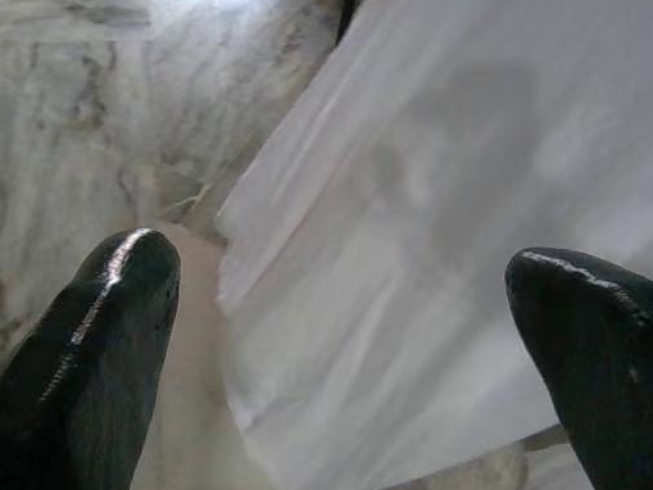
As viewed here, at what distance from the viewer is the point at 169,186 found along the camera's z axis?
2.862 feet

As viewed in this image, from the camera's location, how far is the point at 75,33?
1010mm

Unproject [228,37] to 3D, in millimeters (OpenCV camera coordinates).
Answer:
(-208, -442, 1088)

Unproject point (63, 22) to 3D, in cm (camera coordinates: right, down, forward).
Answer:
(-53.4, -45.1, 102.1)

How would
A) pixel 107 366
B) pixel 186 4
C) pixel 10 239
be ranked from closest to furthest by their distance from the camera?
pixel 107 366, pixel 10 239, pixel 186 4

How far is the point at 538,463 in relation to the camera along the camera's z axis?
74.5cm

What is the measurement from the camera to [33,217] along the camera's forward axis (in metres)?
0.803

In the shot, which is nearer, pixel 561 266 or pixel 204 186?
pixel 561 266

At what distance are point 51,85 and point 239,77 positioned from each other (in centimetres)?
34.8

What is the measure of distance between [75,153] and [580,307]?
0.934 m

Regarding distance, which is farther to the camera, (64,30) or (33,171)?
(64,30)

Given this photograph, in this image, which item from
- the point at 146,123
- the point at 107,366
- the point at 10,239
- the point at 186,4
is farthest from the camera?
the point at 186,4

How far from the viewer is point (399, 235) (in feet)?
0.997

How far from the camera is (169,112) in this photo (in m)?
0.952

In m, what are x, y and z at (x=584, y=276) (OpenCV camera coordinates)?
(0.039, 0.005, 0.081)

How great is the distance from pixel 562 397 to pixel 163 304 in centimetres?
6.9

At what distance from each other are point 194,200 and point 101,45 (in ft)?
1.369

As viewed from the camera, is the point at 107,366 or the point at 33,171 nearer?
the point at 107,366

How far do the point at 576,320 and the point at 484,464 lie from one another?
0.737m

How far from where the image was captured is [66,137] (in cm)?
88.4

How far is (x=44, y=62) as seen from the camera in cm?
95.8

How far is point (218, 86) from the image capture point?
39.68 inches

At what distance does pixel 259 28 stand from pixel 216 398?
2.614ft
